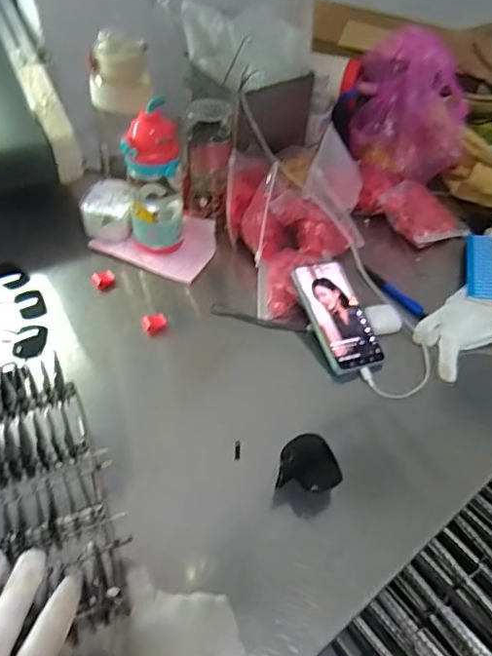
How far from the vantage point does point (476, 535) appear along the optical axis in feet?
3.494

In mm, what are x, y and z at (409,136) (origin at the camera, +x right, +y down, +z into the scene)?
(272, -318, 898)

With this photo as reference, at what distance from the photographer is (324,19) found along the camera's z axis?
943mm

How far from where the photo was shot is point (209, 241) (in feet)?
2.704

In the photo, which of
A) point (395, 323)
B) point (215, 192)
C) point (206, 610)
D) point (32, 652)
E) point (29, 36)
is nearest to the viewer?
point (32, 652)

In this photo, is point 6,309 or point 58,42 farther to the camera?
point 58,42

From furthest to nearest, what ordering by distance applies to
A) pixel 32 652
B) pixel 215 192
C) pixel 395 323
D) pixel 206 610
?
1. pixel 215 192
2. pixel 395 323
3. pixel 206 610
4. pixel 32 652

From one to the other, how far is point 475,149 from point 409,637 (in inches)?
35.10

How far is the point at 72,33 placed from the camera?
3.088 ft

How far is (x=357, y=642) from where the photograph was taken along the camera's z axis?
1.145 m

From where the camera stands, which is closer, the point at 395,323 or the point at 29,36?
the point at 395,323

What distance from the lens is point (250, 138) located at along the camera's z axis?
0.825 metres

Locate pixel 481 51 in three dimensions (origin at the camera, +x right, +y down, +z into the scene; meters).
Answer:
(0.406, -0.477, 0.927)

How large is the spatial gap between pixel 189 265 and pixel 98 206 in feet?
0.531

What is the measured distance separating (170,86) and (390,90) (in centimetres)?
42.4

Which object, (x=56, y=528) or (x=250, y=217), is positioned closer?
(x=56, y=528)

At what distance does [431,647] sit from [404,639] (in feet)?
0.175

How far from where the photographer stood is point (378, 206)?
2.867 feet

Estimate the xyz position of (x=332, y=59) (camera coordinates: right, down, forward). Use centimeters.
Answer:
(14.5, -44.7, 90.2)

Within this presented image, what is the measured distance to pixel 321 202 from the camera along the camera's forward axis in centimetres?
80.9

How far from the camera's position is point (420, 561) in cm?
107.3

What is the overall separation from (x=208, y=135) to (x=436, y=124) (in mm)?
381

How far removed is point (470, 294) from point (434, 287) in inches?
2.42
